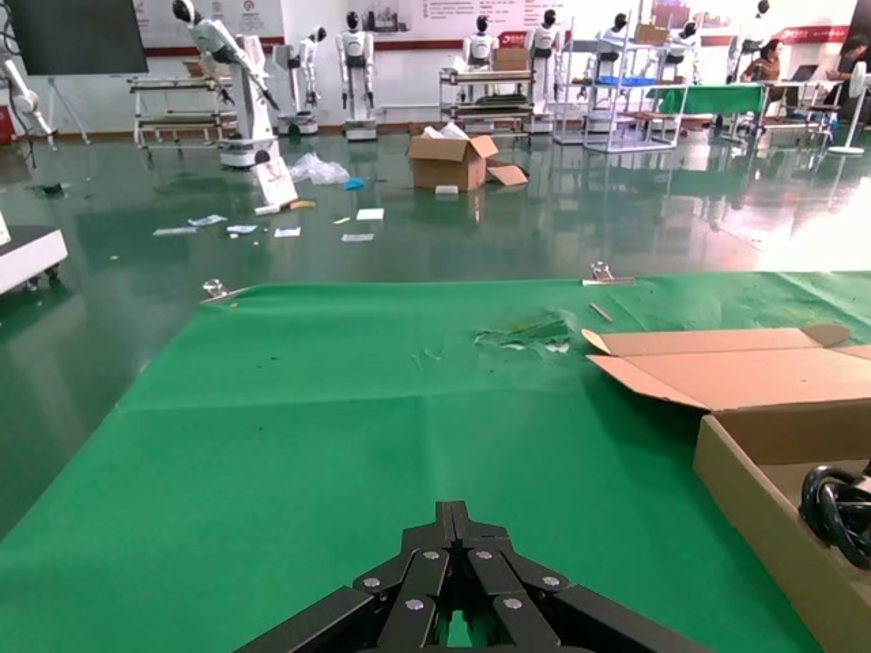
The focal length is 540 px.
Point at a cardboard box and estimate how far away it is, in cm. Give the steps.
Pixel: (509, 57)
Edges: (494, 59), (528, 59)
Apparent span = 528 - 494 = 34 px
True span ≈ 31.4 cm
Depth = focal length × true span / apparent span = 540 × 31.4 / 34 = 498.7 cm
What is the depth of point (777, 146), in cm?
502.6
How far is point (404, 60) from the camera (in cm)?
528.9
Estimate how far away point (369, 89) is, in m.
5.283
